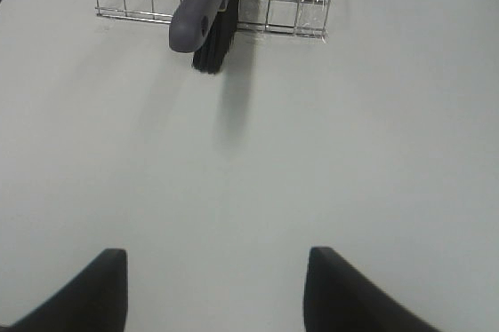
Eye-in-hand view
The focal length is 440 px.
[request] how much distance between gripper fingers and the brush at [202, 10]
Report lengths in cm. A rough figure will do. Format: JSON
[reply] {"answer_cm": 29}
